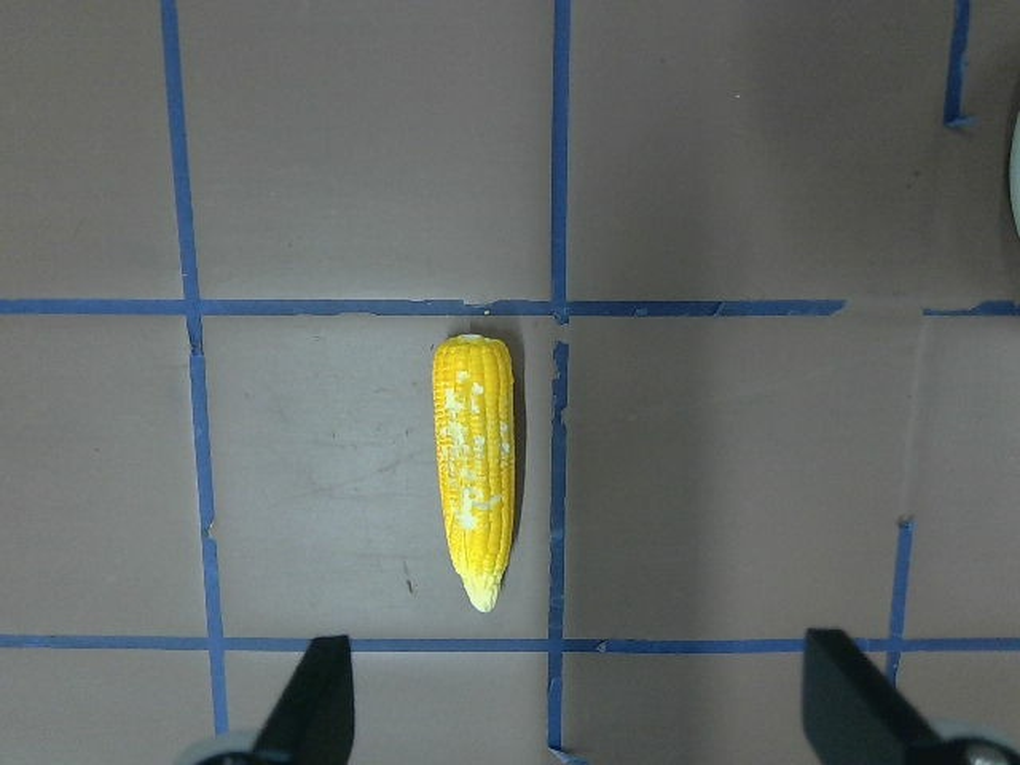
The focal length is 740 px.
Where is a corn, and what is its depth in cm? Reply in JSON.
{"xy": [472, 378], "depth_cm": 44.7}
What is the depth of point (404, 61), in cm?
45.1
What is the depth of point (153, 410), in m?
0.491
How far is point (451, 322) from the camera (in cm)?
48.2
